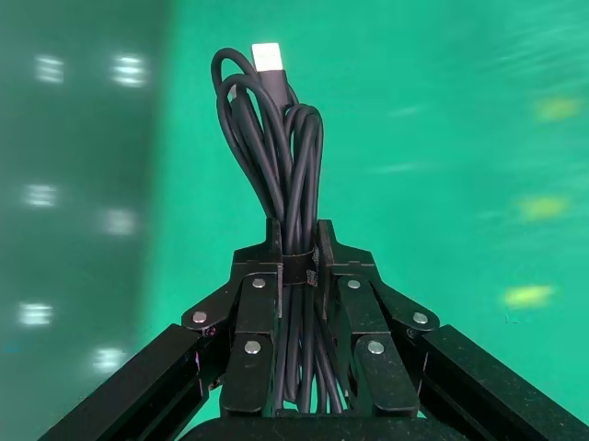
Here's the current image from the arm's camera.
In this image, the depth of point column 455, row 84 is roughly 265mm.
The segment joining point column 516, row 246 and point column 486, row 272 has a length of 24mm.
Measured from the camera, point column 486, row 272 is 262mm away.
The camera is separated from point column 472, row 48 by 259mm.
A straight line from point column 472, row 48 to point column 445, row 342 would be 225mm long.
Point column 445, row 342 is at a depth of 99mm.
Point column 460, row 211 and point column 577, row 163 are 68mm apart.
